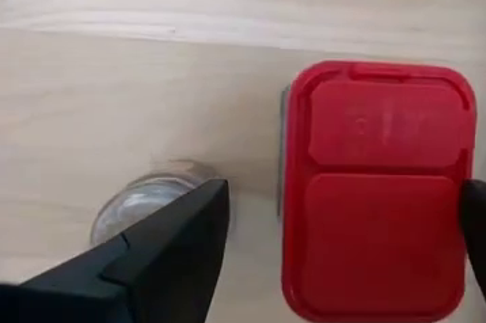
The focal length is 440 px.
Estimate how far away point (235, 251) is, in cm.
18.6
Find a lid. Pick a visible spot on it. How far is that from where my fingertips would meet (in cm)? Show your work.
Where the fingertips would meet: pixel (345, 195), depth ≈ 10.9 cm
Lid: pixel (380, 117), depth ≈ 10.7 cm
Ahead = object depth - fingertip depth = 10.7 - 10.9 = -0.2 cm
Right of the fingertips ≈ 0.8 cm
Down from the fingertips ≈ -1.9 cm
Total distance = sqrt(ahead^2 + right^2 + down^2) = sqrt((-0.2)^2 + 0.8^2 + (-1.9)^2) = 2.1 cm
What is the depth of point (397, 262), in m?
0.109
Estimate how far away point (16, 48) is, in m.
0.177
